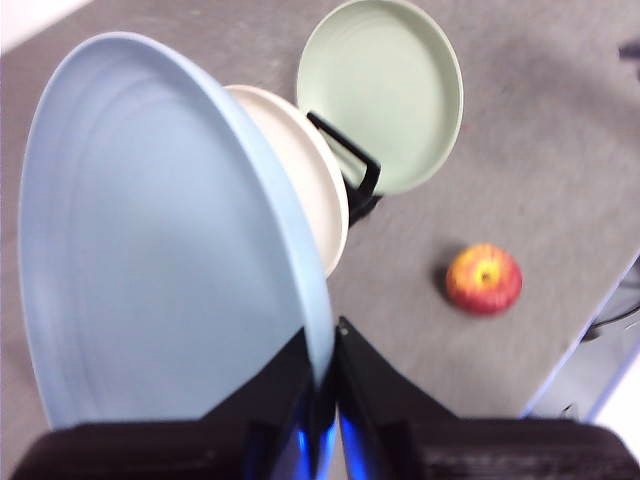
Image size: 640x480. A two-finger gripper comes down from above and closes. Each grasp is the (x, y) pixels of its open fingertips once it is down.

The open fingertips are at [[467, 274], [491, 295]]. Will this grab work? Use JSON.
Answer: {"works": false, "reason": "too_narrow"}

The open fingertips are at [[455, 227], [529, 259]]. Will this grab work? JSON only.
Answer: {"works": false, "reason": "misses"}

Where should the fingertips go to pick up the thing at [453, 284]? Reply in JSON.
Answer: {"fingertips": [[450, 253], [512, 314]]}

